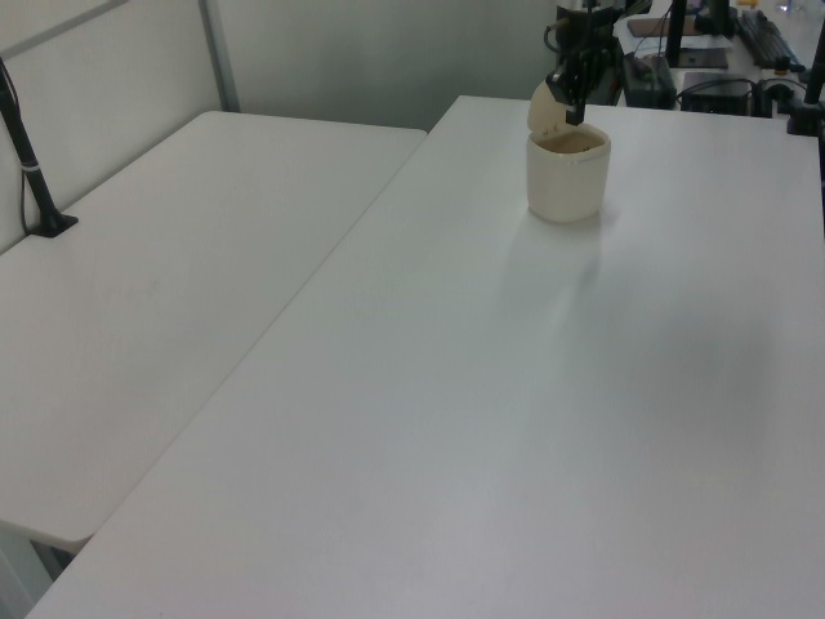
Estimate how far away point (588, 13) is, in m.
1.06
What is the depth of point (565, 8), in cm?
106.9
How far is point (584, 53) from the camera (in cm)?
109.8
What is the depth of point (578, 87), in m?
1.12
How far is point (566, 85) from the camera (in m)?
1.10
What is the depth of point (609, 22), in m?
1.06
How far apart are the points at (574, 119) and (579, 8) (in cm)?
17.0
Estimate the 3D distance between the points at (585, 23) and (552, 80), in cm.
8.6
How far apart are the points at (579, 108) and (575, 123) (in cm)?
2.4
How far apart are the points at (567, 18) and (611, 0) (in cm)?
6.0
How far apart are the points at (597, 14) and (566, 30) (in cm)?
4.4
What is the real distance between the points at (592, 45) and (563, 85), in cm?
6.3
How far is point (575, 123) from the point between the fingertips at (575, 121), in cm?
1.3
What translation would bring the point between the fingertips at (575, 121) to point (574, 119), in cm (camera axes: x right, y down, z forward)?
-0.6, 0.1, -1.8
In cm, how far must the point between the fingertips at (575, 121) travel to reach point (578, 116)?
2.1
